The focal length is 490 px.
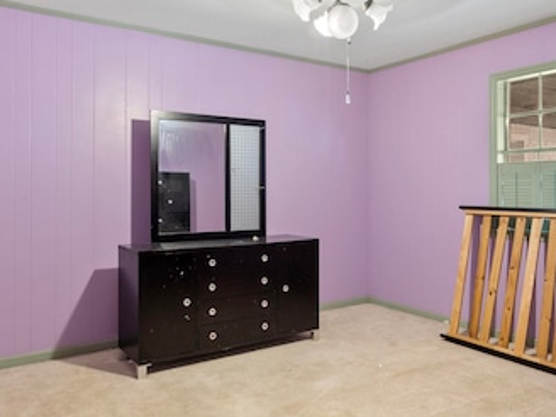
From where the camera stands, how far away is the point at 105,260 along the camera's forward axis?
3.81m

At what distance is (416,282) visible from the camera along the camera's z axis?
4696 mm

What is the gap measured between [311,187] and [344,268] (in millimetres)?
936

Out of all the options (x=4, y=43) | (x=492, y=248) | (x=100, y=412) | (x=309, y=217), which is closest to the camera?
(x=100, y=412)

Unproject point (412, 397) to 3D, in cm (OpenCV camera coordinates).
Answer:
(78, 108, 290)

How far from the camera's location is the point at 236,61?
14.2 feet

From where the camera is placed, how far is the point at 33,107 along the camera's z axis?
345cm

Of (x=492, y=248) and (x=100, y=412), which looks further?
(x=492, y=248)

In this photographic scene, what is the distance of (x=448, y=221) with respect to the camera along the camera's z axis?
439cm

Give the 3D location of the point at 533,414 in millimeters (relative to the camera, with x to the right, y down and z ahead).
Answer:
(1365, 1095, 2684)

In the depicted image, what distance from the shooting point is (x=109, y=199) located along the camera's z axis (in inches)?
149

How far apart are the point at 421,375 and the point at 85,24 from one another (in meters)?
3.41

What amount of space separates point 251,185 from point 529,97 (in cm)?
238

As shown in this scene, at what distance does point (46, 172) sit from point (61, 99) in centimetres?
54

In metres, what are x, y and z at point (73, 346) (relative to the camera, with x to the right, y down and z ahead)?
(-1.49, 1.00, 3.70)

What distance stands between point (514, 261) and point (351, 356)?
141 centimetres

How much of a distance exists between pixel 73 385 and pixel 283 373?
51.7 inches

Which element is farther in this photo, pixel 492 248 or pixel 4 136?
pixel 492 248

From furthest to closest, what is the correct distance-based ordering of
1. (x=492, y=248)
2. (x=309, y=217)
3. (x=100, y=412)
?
(x=309, y=217) → (x=492, y=248) → (x=100, y=412)

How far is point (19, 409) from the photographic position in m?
2.81

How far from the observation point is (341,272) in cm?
507

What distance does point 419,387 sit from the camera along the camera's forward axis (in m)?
3.05
